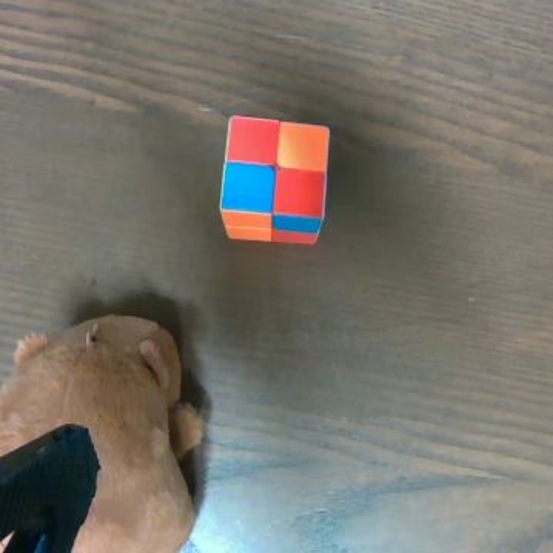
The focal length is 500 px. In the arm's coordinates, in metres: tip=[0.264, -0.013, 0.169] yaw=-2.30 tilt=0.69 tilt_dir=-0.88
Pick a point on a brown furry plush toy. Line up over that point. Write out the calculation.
Brown furry plush toy: at (96, 381)
Going straight down, the gripper lands at: (278, 414)
Error right in the image ≈ -0.074 m
Error up in the image ≈ 0.014 m
Image right, in the arm's axes = (cos(yaw), sin(yaw)) = (cos(-2.30), sin(-2.30)) = (-0.666, -0.746)
Image up, in the arm's axes = (-sin(yaw), cos(yaw)) = (0.746, -0.666)
Move = error right * image right + error up * image up = -0.074 * (-0.666, -0.746) + 0.014 * (0.746, -0.666) = (0.060, 0.046) m
Target = tip + move = (0.264, -0.013) + (0.060, 0.046) = (0.324, 0.033) m
Length of the move = sqrt(0.060^2 + 0.046^2) = 0.076 m
Lined up before moving (within 0.02 m)? 0.076 >= 0.02, so no
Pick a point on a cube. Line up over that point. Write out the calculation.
Cube: at (274, 180)
Going straight down, the gripper lands at: (278, 414)
Error right in the image ≈ -0.009 m
Error up in the image ≈ 0.110 m
Image right, in the arm's axes = (cos(yaw), sin(yaw)) = (cos(-2.30), sin(-2.30)) = (-0.666, -0.746)
Image up, in the arm's axes = (-sin(yaw), cos(yaw)) = (0.746, -0.666)
Move = error right * image right + error up * image up = -0.009 * (-0.666, -0.746) + 0.110 * (0.746, -0.666) = (0.088, -0.067) m
Target = tip + move = (0.264, -0.013) + (0.088, -0.067) = (0.352, -0.080) m
Length of the move = sqrt(0.088^2 + (-0.067)^2) = 0.111 m
Lined up before moving (within 0.02 m)? 0.111 >= 0.02, so no
